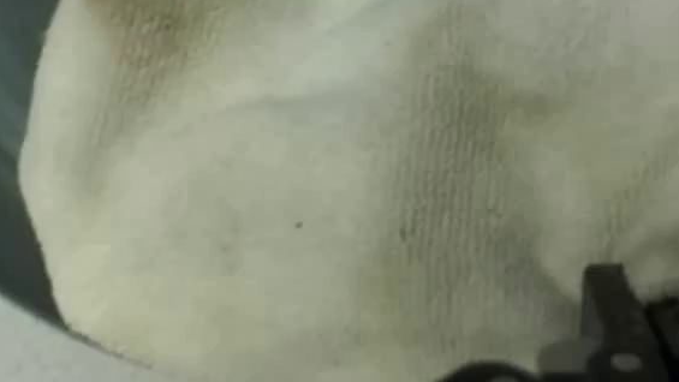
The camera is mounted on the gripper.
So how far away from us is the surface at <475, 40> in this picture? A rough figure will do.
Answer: 176 mm
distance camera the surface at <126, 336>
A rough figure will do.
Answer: 198 mm
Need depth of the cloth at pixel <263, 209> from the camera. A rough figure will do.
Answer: 183 mm
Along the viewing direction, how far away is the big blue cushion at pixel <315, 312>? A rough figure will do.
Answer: not visible
